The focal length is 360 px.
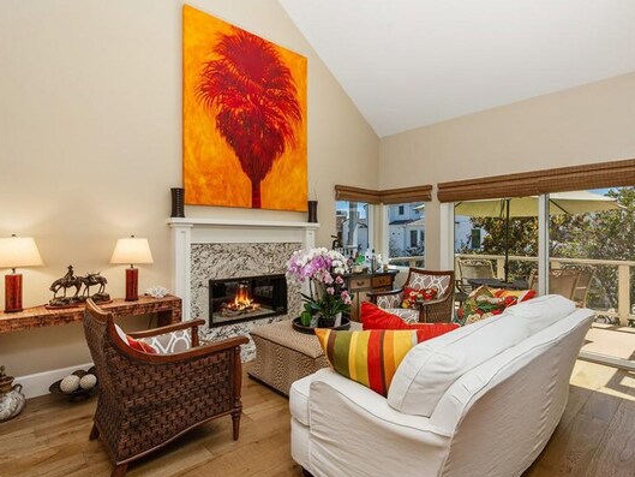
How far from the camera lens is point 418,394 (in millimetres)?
1404

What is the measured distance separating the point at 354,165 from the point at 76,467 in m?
4.48

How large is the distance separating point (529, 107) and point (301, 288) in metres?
3.41

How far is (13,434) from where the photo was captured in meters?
2.40

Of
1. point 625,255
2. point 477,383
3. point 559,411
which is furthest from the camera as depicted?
point 625,255

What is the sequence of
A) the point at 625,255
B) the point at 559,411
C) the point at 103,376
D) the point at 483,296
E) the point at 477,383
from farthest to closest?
the point at 625,255, the point at 483,296, the point at 559,411, the point at 103,376, the point at 477,383

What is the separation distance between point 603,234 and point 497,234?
1.08 m

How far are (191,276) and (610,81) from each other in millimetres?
4609

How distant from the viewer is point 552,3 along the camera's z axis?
10.6 feet

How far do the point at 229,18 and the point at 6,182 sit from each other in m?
2.75

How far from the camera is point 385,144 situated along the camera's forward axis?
566cm

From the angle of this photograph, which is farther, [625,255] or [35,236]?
[625,255]

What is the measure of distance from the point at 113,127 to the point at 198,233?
123cm

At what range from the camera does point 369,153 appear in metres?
5.58

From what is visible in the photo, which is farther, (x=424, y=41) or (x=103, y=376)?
(x=424, y=41)

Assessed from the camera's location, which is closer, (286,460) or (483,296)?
(286,460)

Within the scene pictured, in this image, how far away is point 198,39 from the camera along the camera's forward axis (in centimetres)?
375

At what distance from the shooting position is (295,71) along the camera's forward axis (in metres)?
4.60

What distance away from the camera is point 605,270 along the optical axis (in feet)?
12.5

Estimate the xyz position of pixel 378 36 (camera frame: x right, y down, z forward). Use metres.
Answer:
(0.72, -2.37, 4.24)

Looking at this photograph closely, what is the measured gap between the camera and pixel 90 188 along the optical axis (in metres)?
3.18

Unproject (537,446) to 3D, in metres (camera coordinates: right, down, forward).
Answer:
(1.22, 1.15, 2.01)

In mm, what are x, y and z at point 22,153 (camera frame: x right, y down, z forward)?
(-2339, -674, 2879)
